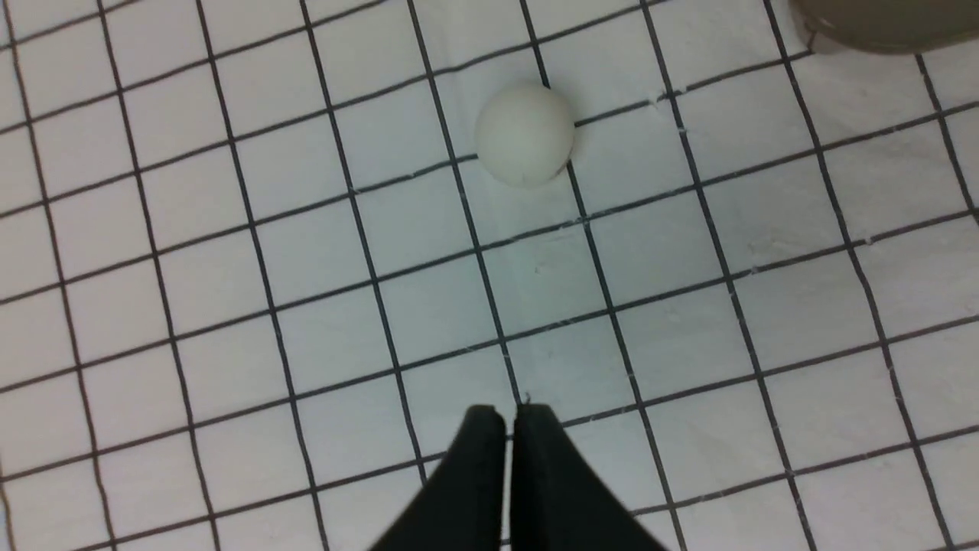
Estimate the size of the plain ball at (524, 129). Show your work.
True size ~ 4.0 cm
Edge pixels: (521, 186), (527, 83)
Size in pixels = sqrt((527 - 521)**2 + (186 - 83)**2) = 103 px
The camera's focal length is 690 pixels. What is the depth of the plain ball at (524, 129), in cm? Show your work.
Distance from the camera = focal length * true size / size in pixels = 690 * 4.0 / 103 = 26.8 cm
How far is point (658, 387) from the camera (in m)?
0.278
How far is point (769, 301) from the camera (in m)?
0.275
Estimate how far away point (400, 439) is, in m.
0.291
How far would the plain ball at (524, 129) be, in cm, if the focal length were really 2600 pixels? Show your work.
Distance from the camera = focal length * true size / size in pixels = 2600 * 4.0 / 103 = 101.0 cm
